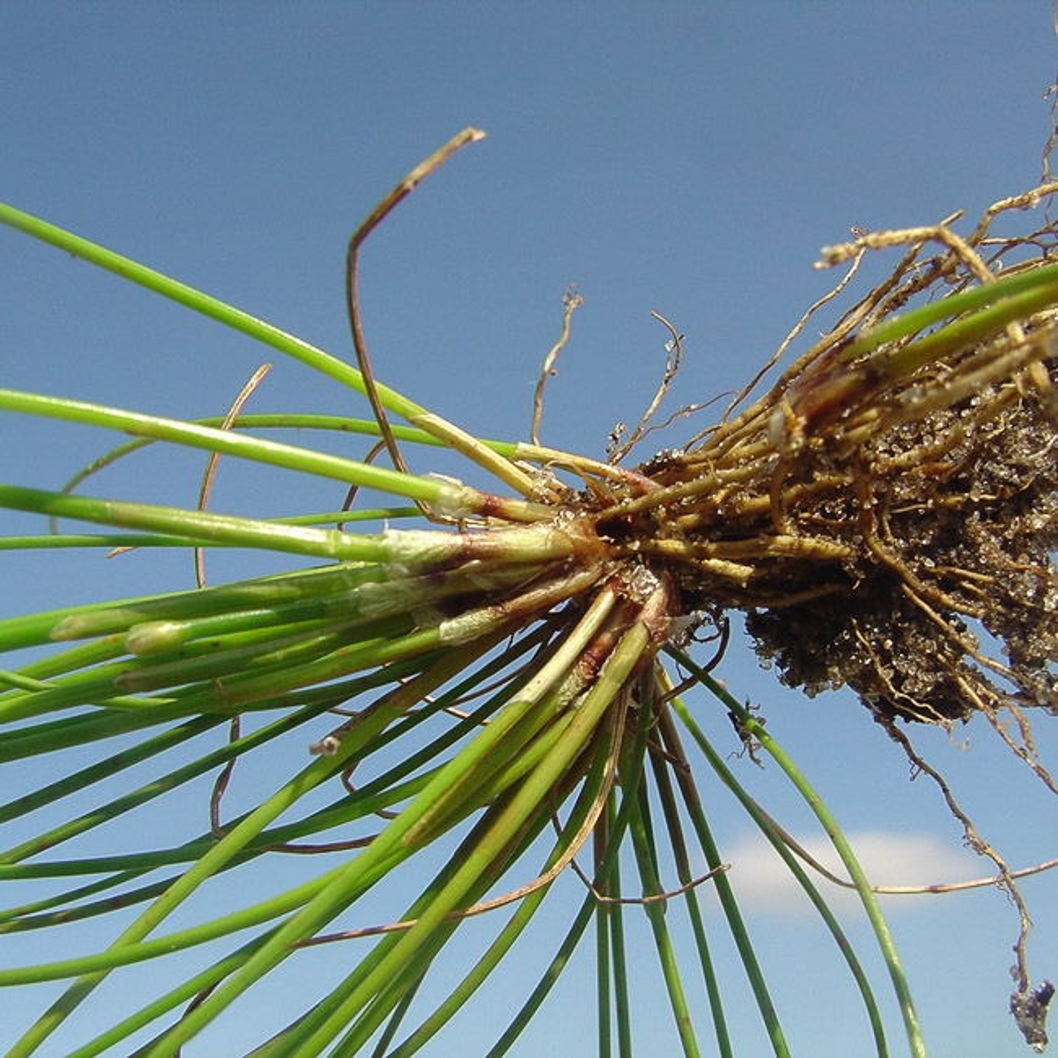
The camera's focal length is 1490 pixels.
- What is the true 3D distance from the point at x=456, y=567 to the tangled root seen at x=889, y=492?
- 2.7 centimeters
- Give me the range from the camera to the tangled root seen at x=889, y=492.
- 9.1 centimeters
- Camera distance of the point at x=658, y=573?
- 9.3 centimeters
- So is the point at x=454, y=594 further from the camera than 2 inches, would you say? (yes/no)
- Yes
